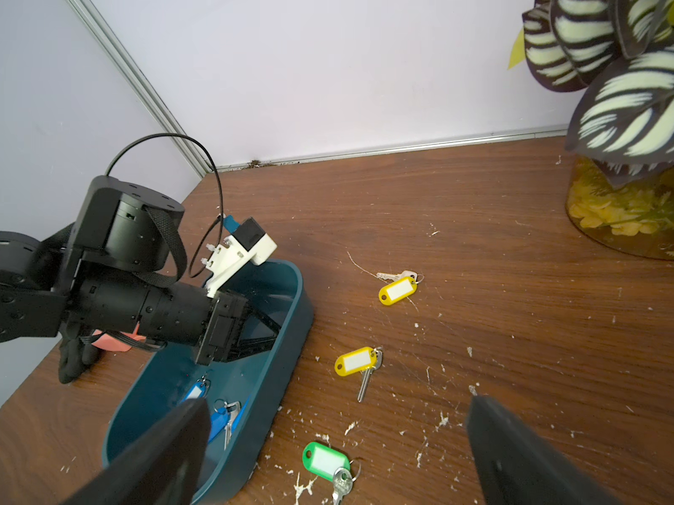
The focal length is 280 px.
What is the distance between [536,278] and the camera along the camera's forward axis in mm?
316

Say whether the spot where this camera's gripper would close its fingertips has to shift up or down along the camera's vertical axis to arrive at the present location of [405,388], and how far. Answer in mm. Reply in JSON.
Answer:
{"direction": "down", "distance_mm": 78}

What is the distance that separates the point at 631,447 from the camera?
212 millimetres

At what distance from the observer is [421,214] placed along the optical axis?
0.442 metres

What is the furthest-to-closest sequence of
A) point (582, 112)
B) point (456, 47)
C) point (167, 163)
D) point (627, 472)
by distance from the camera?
point (167, 163) > point (456, 47) > point (627, 472) > point (582, 112)

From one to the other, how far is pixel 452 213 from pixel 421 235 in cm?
5.6

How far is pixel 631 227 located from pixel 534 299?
0.367ft

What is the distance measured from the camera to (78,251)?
0.214m

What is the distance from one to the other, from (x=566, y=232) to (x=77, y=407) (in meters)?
0.732

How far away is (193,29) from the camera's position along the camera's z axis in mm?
557

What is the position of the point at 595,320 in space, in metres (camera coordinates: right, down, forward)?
(0.242, 0.059, 0.272)

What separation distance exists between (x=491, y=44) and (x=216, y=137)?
0.640 m

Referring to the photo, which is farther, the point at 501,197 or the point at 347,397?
the point at 501,197

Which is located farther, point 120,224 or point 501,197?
point 501,197

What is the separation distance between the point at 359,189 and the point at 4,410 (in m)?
0.754

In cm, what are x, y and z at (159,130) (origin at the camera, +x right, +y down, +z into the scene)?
(-48.6, -31.0, 75.6)

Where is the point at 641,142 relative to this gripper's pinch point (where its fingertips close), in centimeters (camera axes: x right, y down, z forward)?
(14.4, -10.1, 4.7)

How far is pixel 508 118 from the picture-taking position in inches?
18.32

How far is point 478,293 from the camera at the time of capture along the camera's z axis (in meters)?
0.328

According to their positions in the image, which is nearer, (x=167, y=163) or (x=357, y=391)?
(x=357, y=391)

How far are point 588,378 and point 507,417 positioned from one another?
0.783 feet

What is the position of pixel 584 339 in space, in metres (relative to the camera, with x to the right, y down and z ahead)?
(0.225, 0.075, 0.265)

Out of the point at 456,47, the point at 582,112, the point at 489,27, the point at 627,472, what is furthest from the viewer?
the point at 456,47

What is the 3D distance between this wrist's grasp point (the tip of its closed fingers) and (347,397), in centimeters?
22.9

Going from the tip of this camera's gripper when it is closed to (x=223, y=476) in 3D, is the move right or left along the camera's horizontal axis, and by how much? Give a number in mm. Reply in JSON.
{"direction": "left", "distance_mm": 99}

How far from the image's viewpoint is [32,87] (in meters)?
0.541

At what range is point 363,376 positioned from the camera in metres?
0.310
